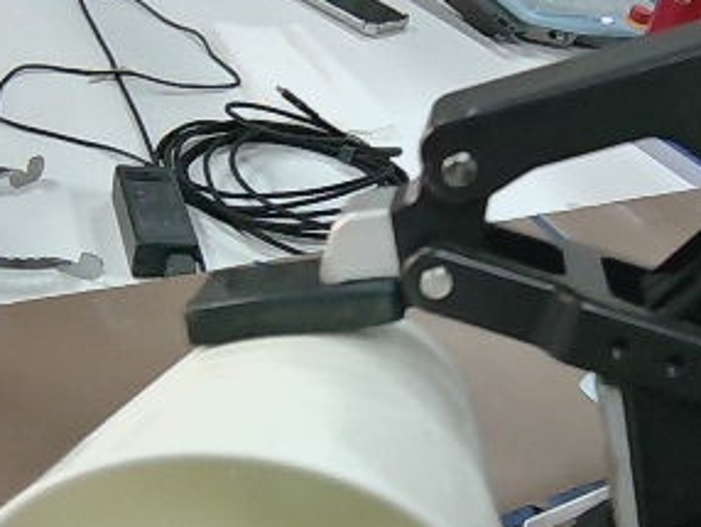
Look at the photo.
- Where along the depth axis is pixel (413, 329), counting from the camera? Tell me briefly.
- The camera is separated from pixel (413, 329) by 22 cm.
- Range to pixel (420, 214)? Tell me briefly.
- In camera coordinates, pixel (420, 214) has a depth of 19 cm.
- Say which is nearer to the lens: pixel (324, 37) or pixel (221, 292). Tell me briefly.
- Between pixel (324, 37) and pixel (221, 292), the one closer to the camera is pixel (221, 292).
